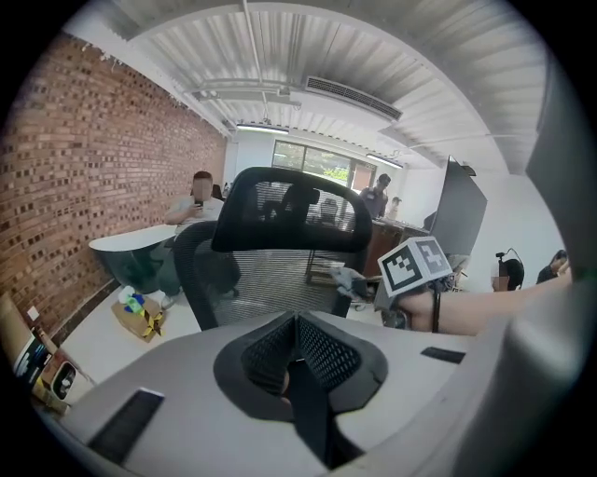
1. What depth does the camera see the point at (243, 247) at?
0.25 meters
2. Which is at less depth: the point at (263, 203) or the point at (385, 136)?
the point at (263, 203)
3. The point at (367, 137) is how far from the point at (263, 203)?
3.58 meters
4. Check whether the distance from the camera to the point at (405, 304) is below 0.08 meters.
no
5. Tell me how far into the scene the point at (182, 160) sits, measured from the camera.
1.75 meters
